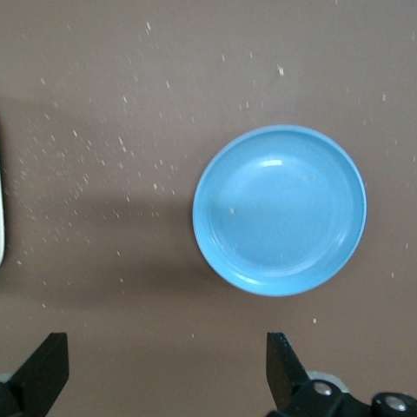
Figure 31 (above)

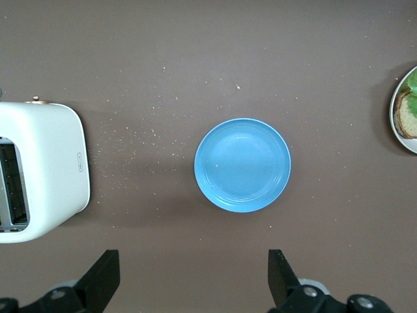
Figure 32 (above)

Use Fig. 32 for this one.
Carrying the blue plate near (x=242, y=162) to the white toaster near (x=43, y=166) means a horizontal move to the left in the frame.
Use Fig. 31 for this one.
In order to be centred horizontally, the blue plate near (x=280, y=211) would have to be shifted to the left.
